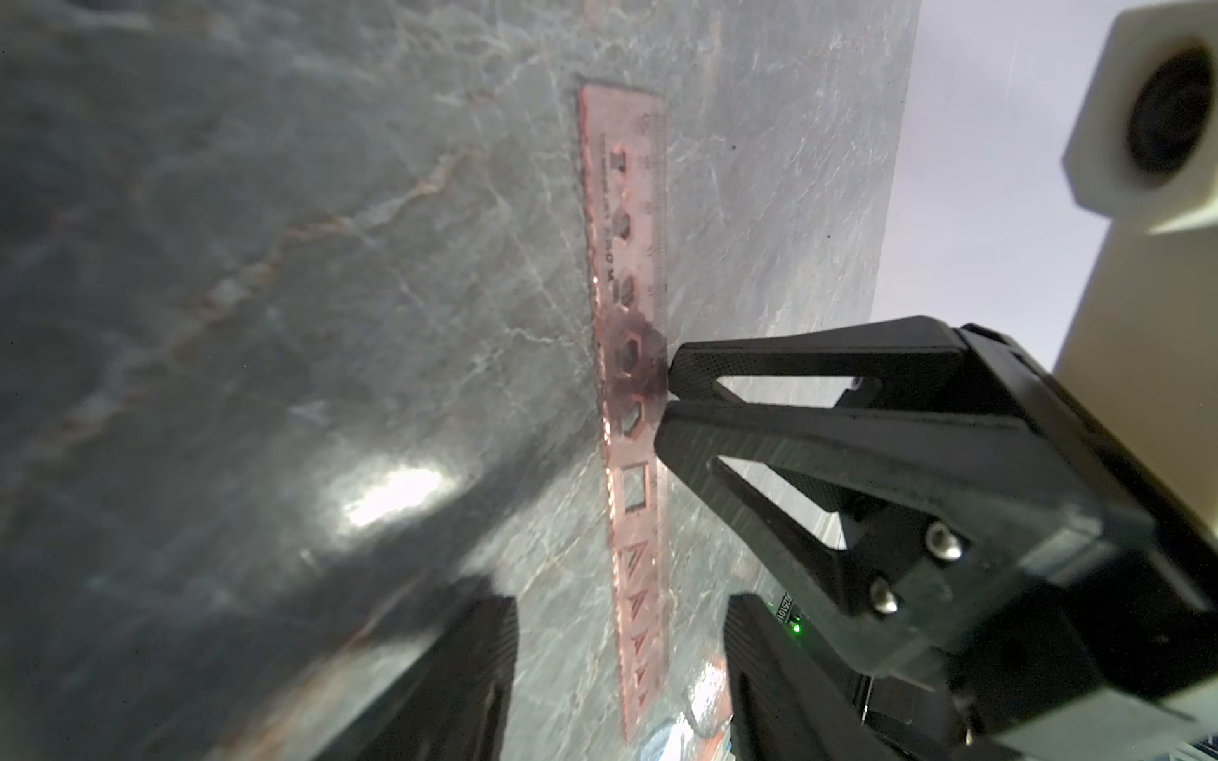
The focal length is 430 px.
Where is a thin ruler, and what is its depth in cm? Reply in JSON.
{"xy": [619, 115], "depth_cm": 9.7}
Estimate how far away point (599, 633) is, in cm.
13.6
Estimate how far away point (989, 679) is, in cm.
8.1
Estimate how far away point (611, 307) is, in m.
0.11
